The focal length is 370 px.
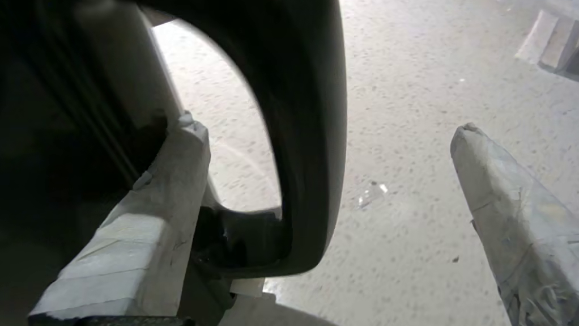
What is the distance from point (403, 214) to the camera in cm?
25.1

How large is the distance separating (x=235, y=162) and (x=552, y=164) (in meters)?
0.244

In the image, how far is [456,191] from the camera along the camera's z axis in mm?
261

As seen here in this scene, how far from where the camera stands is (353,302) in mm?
218

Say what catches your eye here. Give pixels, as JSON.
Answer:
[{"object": "kettle", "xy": [300, 97]}]

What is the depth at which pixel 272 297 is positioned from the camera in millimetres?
221

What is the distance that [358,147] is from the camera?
28.7 cm

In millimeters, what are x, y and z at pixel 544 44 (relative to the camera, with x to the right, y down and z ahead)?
(260, -121, 360)

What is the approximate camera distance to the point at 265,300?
0.221m

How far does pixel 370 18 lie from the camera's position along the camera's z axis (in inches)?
15.39

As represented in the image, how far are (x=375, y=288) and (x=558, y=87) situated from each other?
0.264m

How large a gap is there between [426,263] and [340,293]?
0.060 metres

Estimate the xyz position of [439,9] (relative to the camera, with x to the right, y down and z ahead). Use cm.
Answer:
(16.9, -17.2, 40.0)

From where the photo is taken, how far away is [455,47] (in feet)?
1.181

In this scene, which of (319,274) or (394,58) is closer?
(319,274)

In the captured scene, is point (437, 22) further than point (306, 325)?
Yes

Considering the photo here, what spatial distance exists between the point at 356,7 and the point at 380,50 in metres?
0.079

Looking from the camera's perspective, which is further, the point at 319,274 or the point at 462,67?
the point at 462,67
